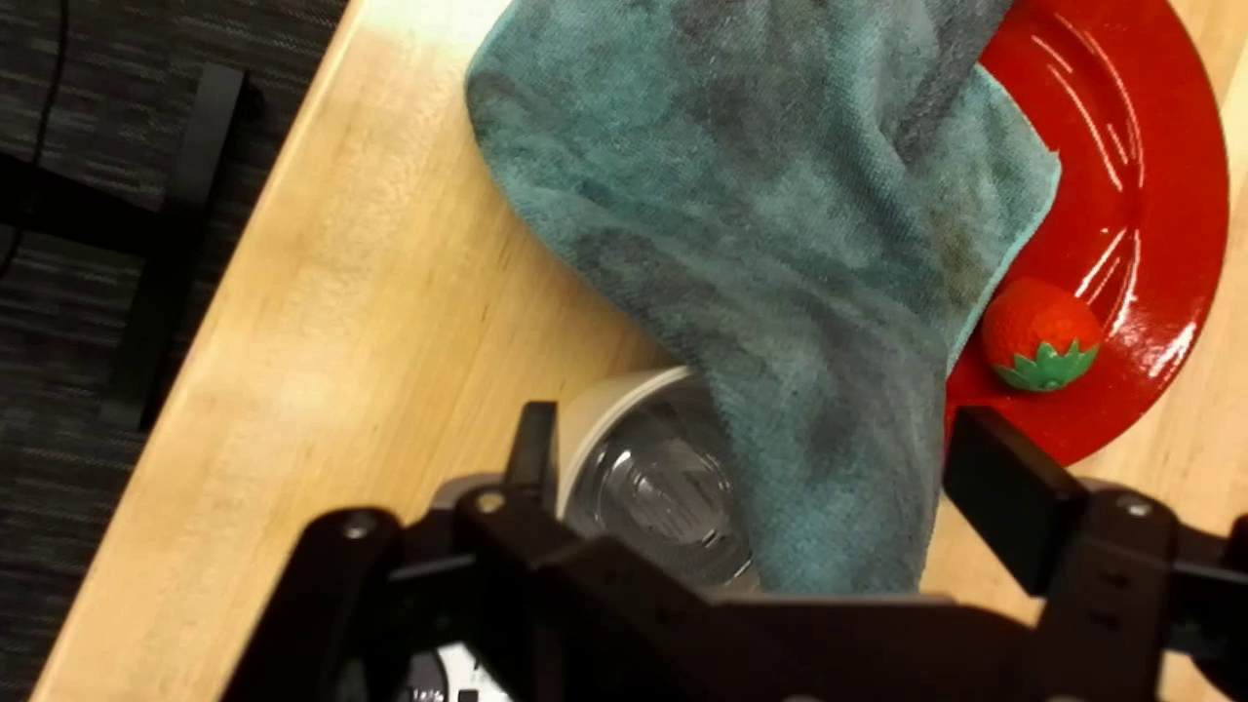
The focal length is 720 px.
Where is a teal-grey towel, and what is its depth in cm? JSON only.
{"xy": [741, 196], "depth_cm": 28.3}
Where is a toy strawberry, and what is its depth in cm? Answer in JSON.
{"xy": [1042, 332], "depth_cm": 29.4}
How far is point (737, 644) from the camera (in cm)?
7.7
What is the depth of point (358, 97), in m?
0.29
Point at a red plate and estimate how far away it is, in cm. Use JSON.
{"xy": [1160, 214], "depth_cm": 32.9}
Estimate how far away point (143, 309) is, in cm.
111.8
